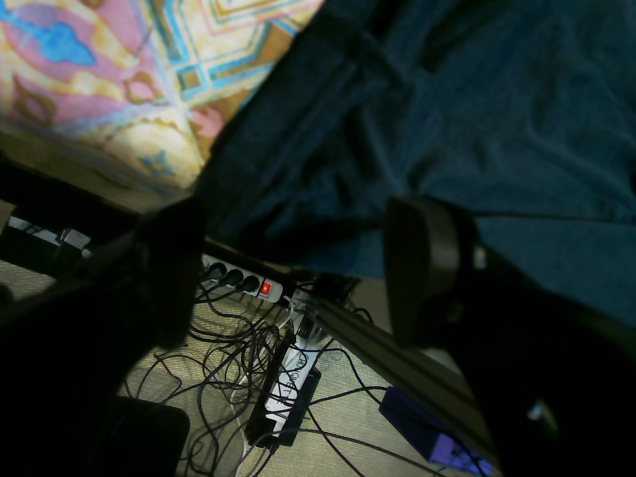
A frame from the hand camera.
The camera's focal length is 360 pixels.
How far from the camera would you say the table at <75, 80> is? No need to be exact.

It's roughly 0.12 m from the lens.

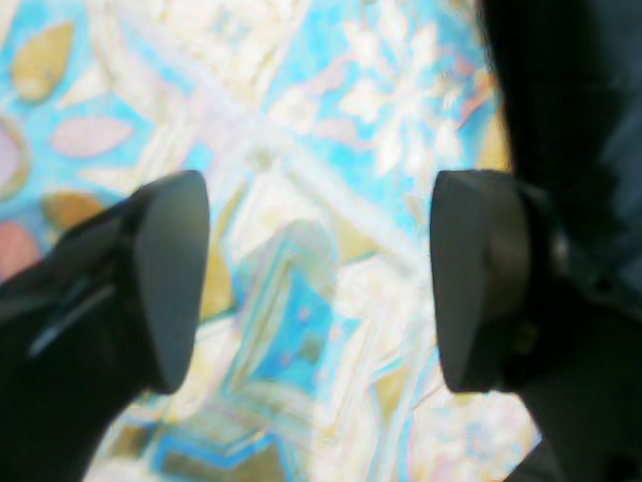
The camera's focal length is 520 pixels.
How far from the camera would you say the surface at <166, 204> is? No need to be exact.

It's roughly 0.09 m from the lens.

